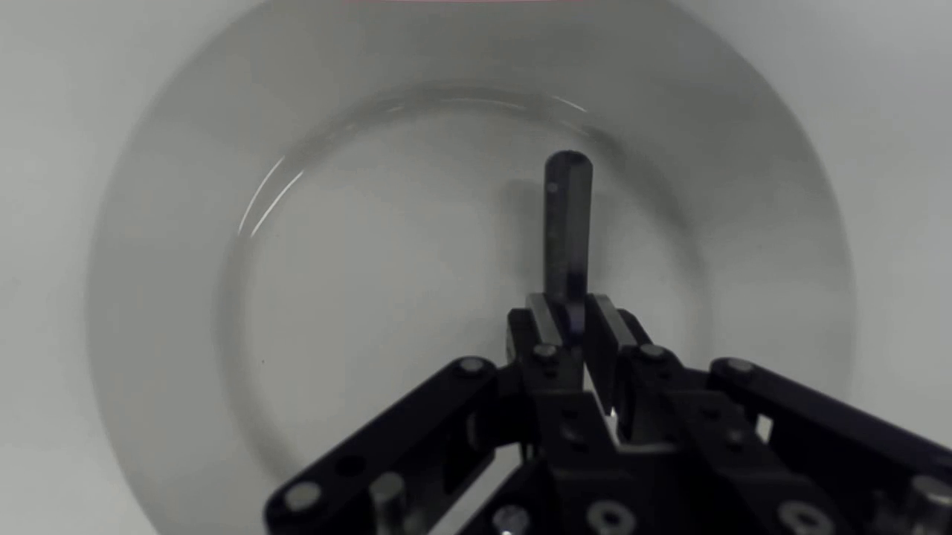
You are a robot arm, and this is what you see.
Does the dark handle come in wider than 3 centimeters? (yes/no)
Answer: no
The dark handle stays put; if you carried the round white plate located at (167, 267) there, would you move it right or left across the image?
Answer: right
